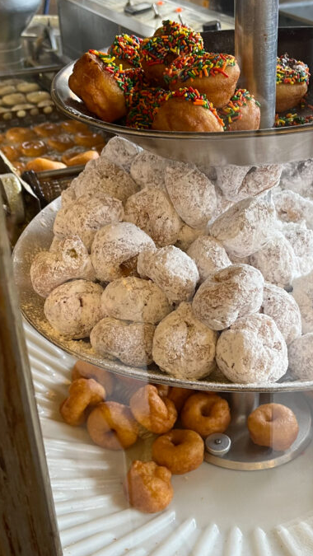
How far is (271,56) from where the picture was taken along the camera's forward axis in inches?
22.8

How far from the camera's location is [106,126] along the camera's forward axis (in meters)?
0.56

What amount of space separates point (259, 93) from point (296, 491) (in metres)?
0.34

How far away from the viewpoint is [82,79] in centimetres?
66

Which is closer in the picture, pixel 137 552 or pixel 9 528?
pixel 9 528

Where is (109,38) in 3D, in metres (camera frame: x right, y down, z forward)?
(-0.07, -0.35, 1.02)

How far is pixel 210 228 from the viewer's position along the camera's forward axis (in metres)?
0.72

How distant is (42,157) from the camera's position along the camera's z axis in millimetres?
1368

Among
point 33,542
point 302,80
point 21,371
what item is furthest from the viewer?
point 302,80

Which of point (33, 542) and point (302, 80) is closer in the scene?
point (33, 542)

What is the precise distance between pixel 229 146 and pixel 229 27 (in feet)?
0.74

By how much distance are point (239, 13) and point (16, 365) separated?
0.41m

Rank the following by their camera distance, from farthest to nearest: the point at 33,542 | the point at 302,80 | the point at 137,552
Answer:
the point at 302,80
the point at 137,552
the point at 33,542

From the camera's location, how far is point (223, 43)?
2.19 feet

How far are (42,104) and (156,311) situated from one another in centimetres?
92

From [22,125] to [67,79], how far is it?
752 mm

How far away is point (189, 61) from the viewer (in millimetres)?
636

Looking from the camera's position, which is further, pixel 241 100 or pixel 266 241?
pixel 266 241

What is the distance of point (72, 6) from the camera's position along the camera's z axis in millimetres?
1077

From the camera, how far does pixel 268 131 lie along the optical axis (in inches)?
20.2

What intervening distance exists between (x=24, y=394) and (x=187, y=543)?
1.02 feet

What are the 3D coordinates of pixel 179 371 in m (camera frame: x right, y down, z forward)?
(0.02, 0.09, 0.62)

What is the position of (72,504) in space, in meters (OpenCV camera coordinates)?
(-0.07, 0.18, 0.53)
